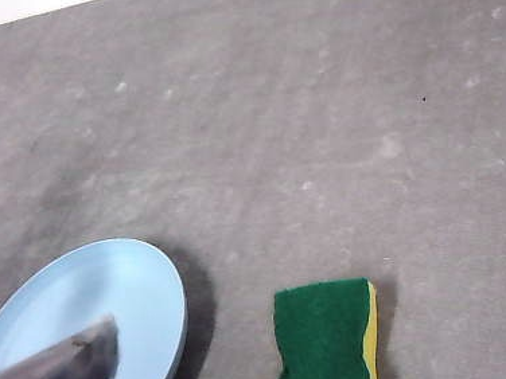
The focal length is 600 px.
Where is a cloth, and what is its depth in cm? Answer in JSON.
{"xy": [326, 364], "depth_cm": 36.7}
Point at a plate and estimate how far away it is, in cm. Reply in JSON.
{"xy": [137, 284], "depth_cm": 49.8}
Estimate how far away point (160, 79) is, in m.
0.68
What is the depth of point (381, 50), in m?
0.57
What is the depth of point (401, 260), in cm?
42.9
